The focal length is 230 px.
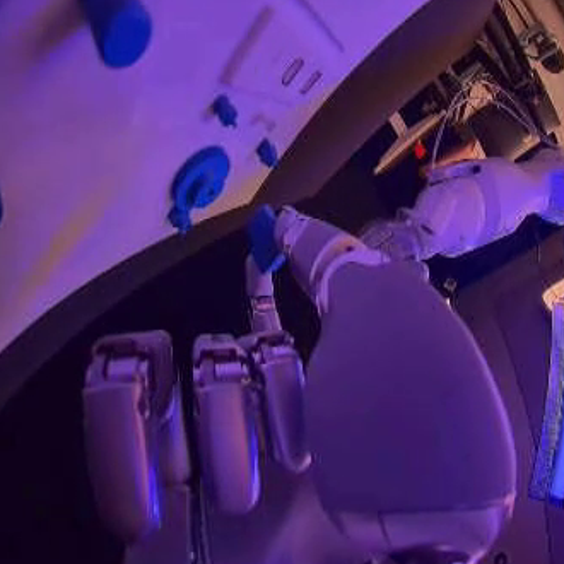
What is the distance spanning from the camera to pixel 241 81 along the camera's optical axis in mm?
142

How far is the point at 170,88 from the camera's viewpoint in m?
0.113

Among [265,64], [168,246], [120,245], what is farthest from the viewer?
[168,246]

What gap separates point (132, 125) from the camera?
113 mm

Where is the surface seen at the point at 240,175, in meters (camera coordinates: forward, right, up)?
(0.279, -0.054, 0.106)

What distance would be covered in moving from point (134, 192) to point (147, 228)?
5.8 cm

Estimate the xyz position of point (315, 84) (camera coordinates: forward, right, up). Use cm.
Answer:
(20.3, 2.8, 16.1)

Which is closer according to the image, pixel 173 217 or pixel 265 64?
pixel 265 64

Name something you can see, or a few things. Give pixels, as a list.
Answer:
- blue cylinder [115,14]

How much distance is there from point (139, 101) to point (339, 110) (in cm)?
28.9

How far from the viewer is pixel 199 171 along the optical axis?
7.43 inches

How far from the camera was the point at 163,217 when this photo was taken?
22.2 cm

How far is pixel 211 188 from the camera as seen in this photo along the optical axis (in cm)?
21.3

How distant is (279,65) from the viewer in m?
0.151

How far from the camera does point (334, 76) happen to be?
211 millimetres

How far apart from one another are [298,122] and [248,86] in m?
0.130

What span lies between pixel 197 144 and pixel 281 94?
0.080 meters
